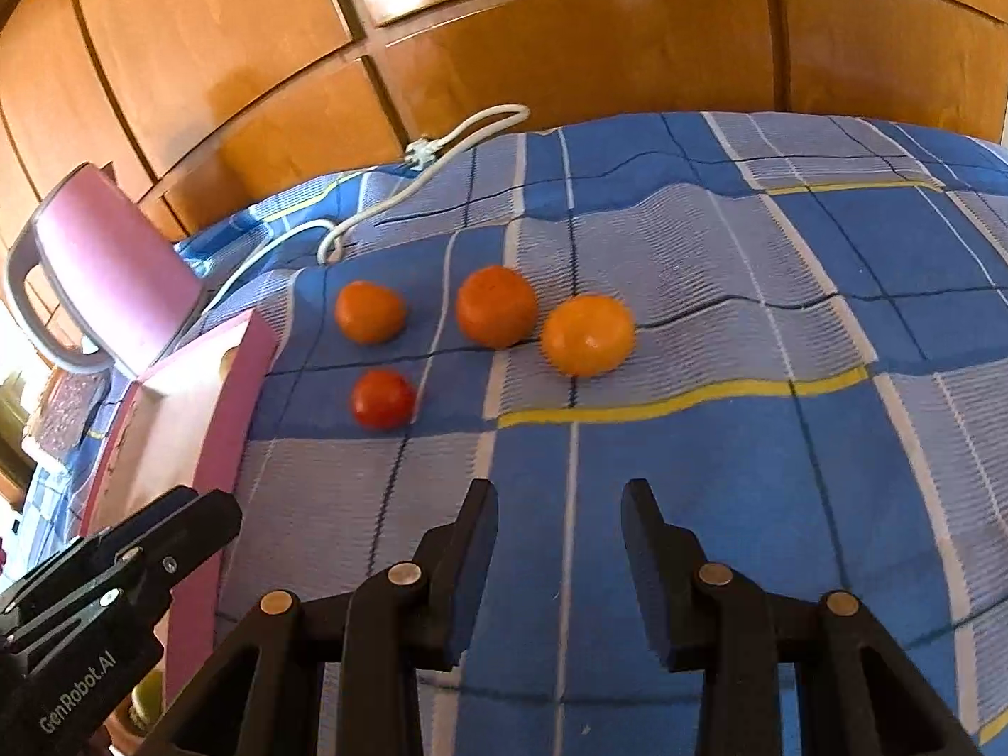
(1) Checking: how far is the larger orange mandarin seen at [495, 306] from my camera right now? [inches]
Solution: Its depth is about 8 inches.
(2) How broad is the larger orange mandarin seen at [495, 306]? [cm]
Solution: Somewhere near 4 centimetres.
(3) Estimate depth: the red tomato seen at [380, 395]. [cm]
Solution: It's roughly 18 centimetres from the lens.
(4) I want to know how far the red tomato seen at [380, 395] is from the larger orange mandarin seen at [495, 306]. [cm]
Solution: Somewhere around 7 centimetres.
